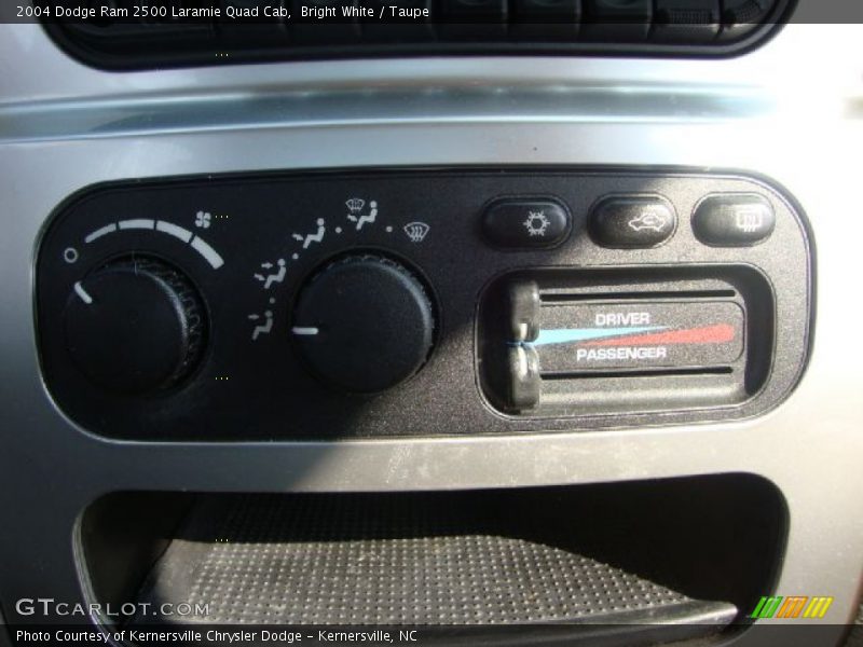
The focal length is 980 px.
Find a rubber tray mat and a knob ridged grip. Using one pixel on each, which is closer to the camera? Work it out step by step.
Rubber tray mat: at (394, 568), depth ≈ 28.7 cm
Knob ridged grip: at (364, 324), depth ≈ 24.6 cm
Comparison: 24.6 < 28.7
Answer: knob ridged grip
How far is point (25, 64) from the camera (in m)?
0.252
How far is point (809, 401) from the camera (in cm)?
26.0
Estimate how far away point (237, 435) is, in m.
0.258
